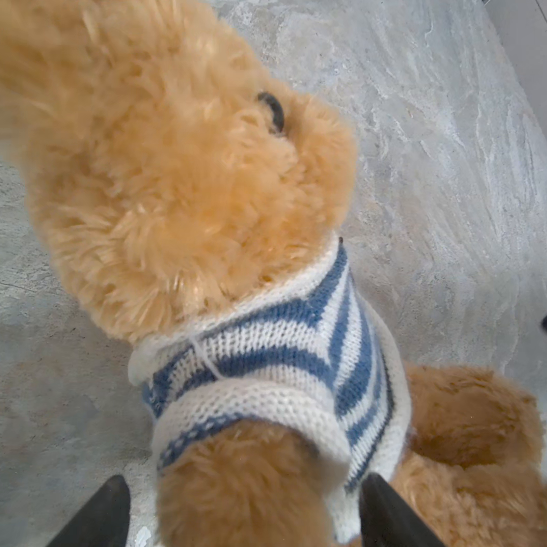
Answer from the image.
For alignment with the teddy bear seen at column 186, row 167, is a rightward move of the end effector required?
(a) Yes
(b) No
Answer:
b
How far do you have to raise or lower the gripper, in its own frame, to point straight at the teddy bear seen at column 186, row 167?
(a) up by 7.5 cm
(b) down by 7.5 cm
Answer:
a
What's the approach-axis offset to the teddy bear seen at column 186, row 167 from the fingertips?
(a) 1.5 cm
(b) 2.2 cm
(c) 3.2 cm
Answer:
c
